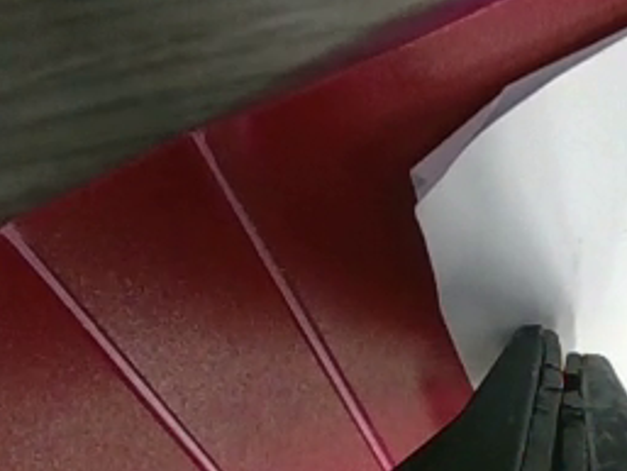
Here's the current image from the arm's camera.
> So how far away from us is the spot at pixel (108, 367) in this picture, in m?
0.122 metres
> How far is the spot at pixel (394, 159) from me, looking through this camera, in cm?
11.8 centimetres
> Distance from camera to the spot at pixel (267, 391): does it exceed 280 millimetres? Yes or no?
no
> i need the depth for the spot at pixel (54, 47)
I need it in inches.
3.8 inches
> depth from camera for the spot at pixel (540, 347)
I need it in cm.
13.2 centimetres
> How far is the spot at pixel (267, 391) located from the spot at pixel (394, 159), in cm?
3.4 centimetres
